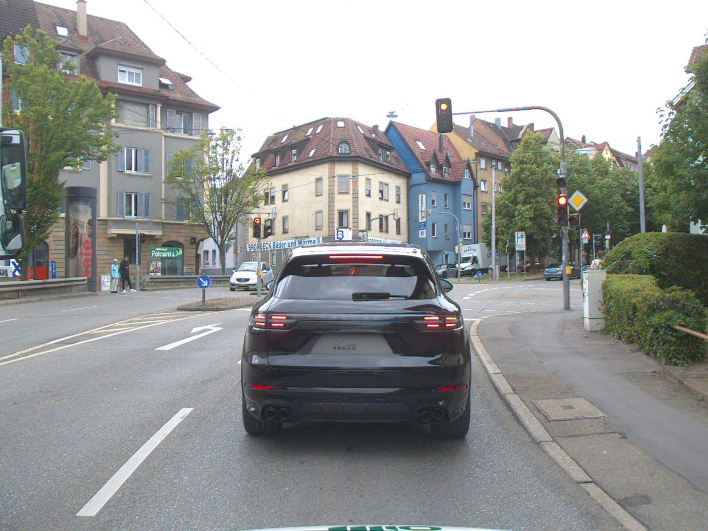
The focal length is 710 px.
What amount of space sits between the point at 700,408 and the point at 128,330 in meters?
11.4

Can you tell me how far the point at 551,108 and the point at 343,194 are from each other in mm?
49285

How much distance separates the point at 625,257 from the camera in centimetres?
1611

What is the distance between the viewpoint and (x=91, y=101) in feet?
92.7

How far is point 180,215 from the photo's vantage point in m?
51.0

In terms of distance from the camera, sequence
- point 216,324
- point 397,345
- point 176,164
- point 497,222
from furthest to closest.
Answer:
point 497,222, point 176,164, point 216,324, point 397,345

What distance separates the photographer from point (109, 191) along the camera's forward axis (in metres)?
52.6

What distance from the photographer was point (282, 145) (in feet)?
257

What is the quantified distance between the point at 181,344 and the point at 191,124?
47.6 m

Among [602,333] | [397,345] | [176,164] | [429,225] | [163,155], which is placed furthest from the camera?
[429,225]

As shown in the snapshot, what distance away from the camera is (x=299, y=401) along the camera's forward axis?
5.55 metres

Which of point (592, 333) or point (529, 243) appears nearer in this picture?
point (592, 333)

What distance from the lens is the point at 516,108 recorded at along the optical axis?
21.2 meters

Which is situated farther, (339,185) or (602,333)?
(339,185)

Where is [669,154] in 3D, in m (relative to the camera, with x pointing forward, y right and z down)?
(17.19, 7.57, -2.54)

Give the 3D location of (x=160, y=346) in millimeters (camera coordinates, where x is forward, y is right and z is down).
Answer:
(12141, -3297, 1320)

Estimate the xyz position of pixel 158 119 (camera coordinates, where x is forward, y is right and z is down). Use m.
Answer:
(54.73, -15.07, -10.70)

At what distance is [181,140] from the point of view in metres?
56.7

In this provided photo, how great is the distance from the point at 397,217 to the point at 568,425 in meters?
59.5

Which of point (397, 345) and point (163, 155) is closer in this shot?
point (397, 345)

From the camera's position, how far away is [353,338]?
18.1 feet

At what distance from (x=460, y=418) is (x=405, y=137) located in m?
75.9

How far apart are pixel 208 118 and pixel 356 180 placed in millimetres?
16749
